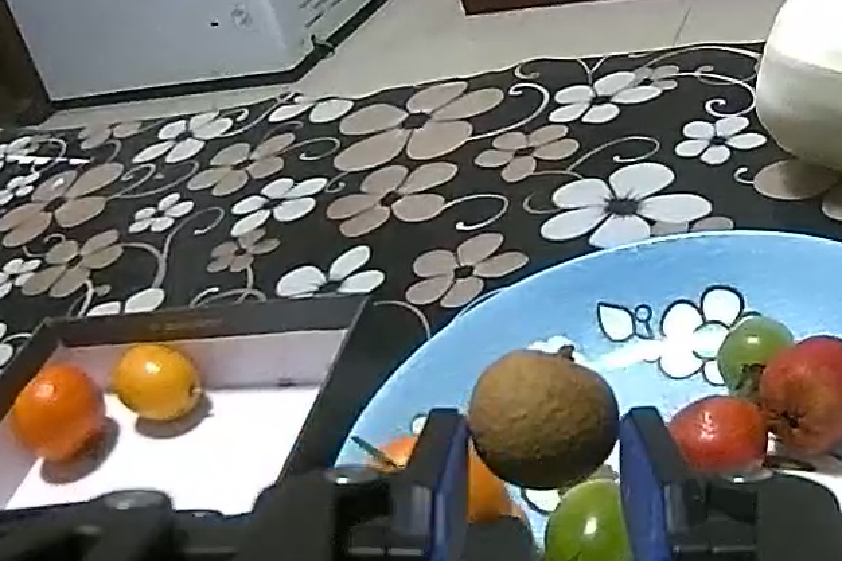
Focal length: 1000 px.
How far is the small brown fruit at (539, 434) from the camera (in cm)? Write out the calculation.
Real size ≈ 2.0 cm
Endpoints: (531, 488), (553, 354)
Apparent size = √((553 - 531)² + (488 - 354)²) = 136 px
Distance = focal length · real size / apparent size = 1000 · 2.0 / 136 = 14.7 cm
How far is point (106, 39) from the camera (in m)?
2.13
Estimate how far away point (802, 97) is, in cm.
38.8
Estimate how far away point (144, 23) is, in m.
2.06
